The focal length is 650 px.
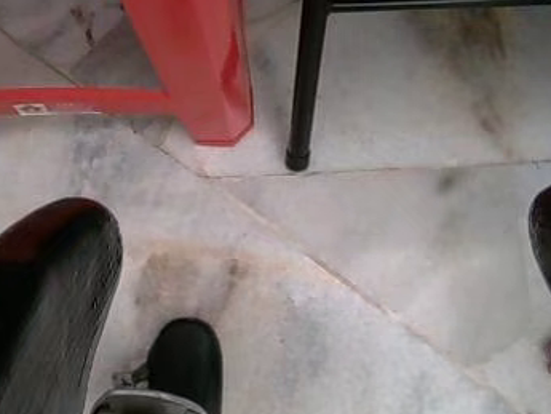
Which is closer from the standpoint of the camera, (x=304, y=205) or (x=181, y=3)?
(x=181, y=3)

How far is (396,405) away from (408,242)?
157 millimetres

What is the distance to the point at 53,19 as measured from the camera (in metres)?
0.660

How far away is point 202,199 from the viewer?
2.122 feet

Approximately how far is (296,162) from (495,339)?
0.258 metres

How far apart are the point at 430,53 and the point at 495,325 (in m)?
0.279

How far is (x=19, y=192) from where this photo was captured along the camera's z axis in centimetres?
63.7

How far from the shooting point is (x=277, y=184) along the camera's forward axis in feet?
2.139

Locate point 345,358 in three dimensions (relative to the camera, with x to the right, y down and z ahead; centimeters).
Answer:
(6.8, 14.8, 63.6)

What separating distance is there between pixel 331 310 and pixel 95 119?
30.6 centimetres

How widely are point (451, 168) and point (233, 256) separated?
0.234m

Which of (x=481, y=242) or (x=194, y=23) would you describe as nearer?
(x=194, y=23)

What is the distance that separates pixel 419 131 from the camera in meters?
0.665

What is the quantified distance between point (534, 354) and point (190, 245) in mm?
349

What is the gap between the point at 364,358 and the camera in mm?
636

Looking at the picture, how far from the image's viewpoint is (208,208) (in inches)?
25.43

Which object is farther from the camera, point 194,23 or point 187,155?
point 187,155

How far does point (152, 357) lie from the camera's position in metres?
0.612

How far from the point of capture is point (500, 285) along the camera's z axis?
65.1cm

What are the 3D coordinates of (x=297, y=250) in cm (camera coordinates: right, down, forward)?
(2.2, 4.3, 64.6)

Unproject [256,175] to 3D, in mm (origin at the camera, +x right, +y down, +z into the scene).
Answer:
(-19, -32, 652)
